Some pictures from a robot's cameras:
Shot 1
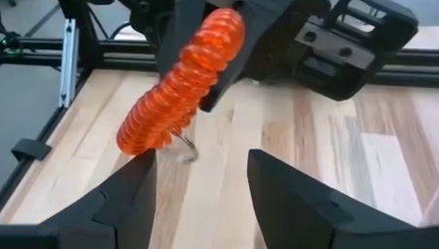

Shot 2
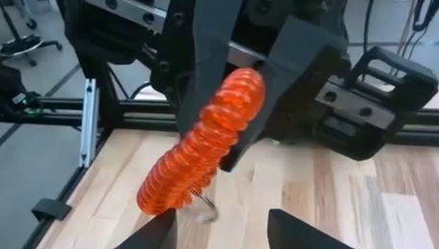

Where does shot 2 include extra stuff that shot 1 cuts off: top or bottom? Top
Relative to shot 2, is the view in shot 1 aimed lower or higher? Lower
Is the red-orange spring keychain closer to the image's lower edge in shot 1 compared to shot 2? No
